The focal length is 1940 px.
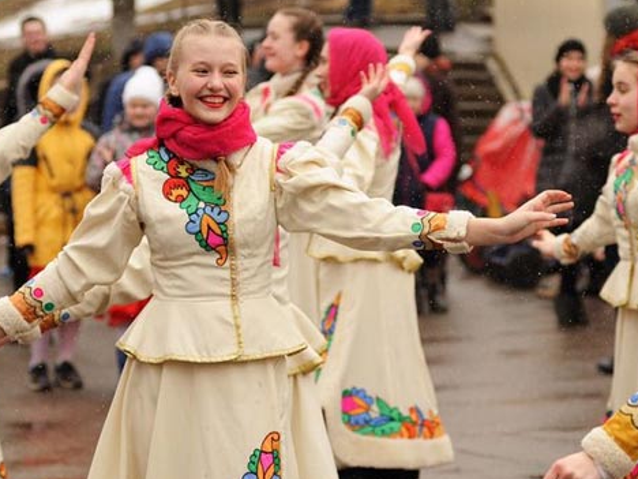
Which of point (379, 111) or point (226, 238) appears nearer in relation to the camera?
point (226, 238)

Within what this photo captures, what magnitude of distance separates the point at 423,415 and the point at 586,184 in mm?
5676

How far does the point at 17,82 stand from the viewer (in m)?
15.0

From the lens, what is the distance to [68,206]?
1211 cm

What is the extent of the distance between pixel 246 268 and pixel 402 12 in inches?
996

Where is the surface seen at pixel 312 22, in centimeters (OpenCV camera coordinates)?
(-2, -86, 768)

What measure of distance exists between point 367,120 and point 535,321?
8864 millimetres

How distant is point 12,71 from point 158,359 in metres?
10.3

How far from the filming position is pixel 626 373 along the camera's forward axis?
22.9 feet

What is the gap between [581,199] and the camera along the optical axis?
1285cm

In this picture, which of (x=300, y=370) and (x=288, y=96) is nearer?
(x=300, y=370)

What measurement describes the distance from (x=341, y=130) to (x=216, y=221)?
967 mm

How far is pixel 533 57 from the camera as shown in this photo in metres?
24.3

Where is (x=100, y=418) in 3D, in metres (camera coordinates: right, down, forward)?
(-1.26, 1.03, 11.16)

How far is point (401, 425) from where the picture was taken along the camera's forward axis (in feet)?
24.1

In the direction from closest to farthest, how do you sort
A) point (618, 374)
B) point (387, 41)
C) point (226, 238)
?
point (226, 238) → point (618, 374) → point (387, 41)

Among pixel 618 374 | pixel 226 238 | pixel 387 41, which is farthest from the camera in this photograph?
pixel 387 41

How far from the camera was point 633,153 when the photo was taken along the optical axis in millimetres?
7016

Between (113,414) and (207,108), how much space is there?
0.87 metres

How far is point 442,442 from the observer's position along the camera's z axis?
7415 mm

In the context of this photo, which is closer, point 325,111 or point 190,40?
point 190,40

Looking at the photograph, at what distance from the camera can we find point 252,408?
5.13m

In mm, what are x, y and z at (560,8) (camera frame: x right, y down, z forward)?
(2902, -2762, 23305)
